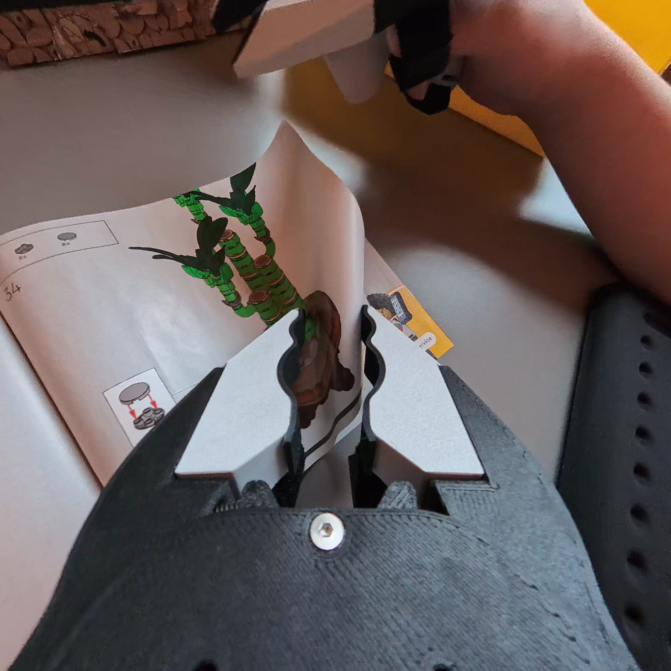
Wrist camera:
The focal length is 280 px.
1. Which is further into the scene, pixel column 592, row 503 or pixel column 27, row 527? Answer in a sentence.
I'd go with pixel column 592, row 503.
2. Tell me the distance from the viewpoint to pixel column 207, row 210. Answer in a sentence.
It's roughly 0.176 m from the lens.
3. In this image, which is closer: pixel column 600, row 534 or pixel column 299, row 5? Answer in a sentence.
It's pixel column 299, row 5.
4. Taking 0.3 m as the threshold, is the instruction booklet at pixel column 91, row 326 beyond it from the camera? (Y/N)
N
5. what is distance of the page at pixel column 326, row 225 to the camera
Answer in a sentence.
I'd say 0.155 m.
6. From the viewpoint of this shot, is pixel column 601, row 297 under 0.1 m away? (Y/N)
N
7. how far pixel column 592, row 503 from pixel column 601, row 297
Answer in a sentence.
They're about 0.139 m apart.
